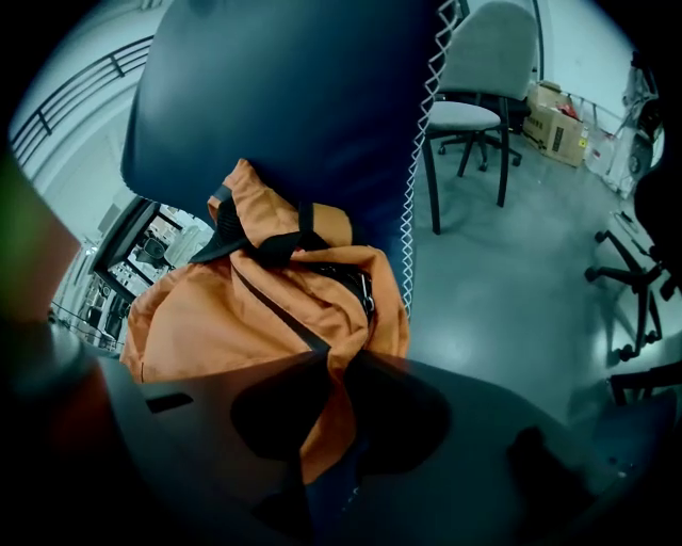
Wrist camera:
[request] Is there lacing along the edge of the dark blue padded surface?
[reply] Yes, white zigzag lacing.
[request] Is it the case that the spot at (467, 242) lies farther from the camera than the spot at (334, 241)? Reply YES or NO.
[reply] YES
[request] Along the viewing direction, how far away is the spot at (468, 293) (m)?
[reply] 0.489 metres
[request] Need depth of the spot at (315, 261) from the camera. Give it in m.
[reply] 0.118 metres
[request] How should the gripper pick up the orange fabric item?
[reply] Pinch a raised fold of the fabric firmly and lift slowly, since it is soft and may shift or sag.
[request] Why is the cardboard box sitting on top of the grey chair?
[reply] The cardboard box isn't on the chair; it's on the floor behind it.
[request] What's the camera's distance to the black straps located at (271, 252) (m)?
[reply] 0.119 metres
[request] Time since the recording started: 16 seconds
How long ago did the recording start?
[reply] 16 seconds ago
